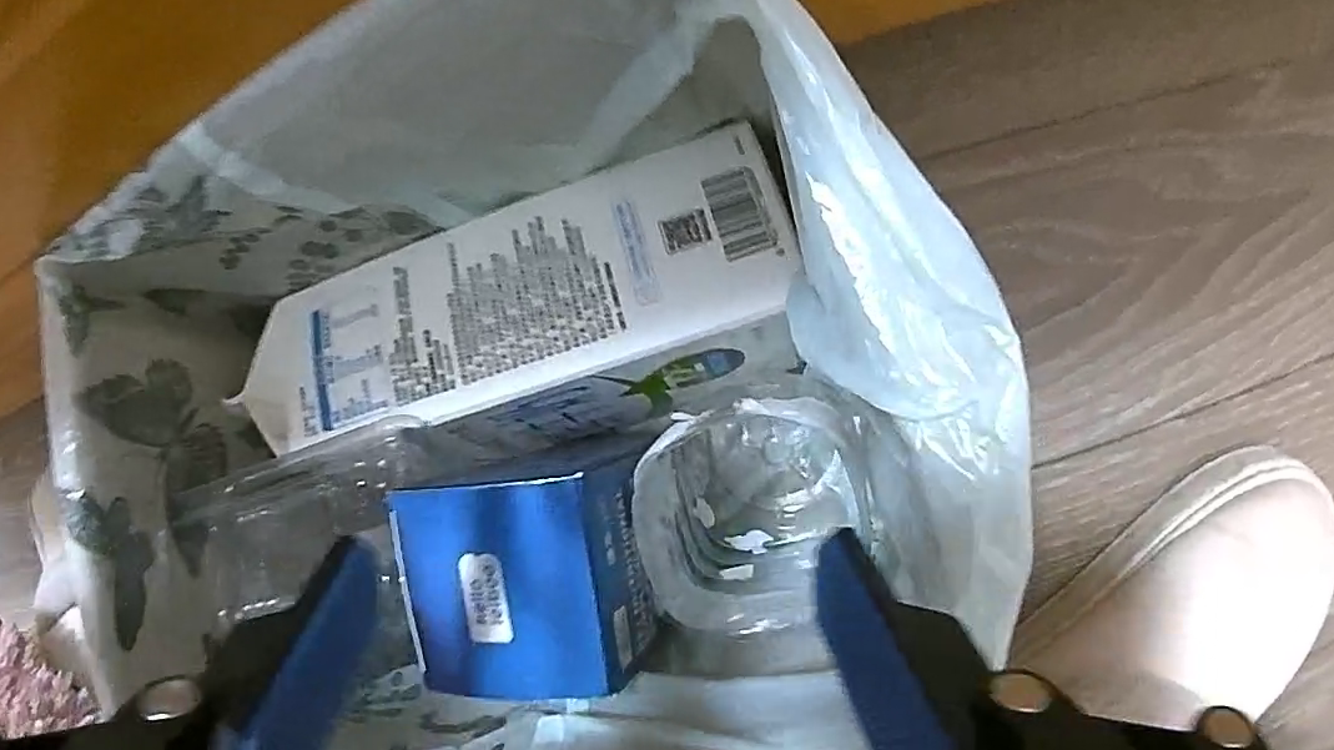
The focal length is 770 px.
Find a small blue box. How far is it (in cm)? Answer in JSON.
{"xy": [512, 584], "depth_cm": 19.0}
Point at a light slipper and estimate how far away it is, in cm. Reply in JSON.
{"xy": [1204, 578], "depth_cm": 22.3}
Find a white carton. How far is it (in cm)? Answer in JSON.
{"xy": [530, 303], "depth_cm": 25.9}
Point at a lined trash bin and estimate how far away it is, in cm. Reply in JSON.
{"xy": [106, 391], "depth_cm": 23.0}
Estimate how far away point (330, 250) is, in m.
0.263
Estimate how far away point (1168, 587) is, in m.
0.232
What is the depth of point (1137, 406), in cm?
27.9
